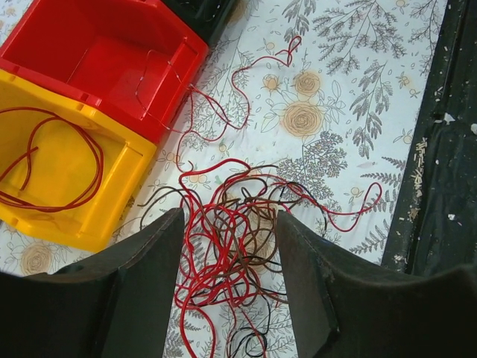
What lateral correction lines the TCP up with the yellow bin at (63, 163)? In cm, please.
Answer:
Left: 19.7 centimetres
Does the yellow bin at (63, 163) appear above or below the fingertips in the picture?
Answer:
Above
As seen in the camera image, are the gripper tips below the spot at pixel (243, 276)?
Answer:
No
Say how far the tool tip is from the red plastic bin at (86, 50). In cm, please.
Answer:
34.3 centimetres
